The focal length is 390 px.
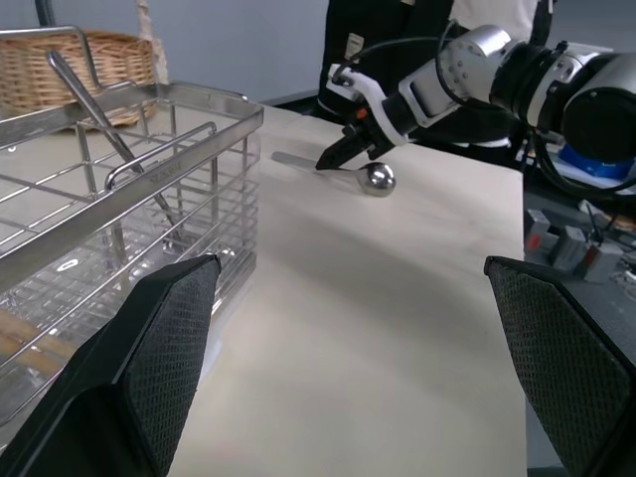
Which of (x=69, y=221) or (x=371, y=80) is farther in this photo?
(x=371, y=80)

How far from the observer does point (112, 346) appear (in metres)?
0.061

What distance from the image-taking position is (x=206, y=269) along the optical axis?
0.093 meters

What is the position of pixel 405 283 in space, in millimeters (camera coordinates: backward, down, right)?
(-341, 37, 79)

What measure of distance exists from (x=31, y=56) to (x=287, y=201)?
1.140 feet

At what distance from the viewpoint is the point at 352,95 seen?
0.460 m

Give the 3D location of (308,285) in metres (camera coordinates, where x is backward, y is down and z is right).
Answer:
(-0.320, 0.036, -0.005)

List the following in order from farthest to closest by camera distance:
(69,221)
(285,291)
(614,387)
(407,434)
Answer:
(285,291)
(407,434)
(69,221)
(614,387)

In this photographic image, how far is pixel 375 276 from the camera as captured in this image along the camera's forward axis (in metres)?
0.343

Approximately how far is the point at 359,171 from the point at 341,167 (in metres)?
0.048

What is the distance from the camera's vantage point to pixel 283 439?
0.682ft

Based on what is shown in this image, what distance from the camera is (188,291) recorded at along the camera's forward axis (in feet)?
0.265

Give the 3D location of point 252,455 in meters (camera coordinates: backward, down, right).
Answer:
(-0.199, 0.109, -0.031)

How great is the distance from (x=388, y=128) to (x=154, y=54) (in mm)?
375

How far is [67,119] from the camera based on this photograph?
0.207 meters

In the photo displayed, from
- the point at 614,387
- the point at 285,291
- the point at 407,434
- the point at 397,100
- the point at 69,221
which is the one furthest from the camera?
the point at 397,100

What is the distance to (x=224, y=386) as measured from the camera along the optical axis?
231 millimetres

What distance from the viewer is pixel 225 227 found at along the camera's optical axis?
24.4 cm

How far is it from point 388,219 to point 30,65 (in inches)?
17.88

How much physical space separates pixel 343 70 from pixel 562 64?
22.1 centimetres

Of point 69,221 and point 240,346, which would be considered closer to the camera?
point 69,221

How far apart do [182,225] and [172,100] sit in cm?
10.5

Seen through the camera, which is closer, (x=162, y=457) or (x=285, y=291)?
(x=162, y=457)
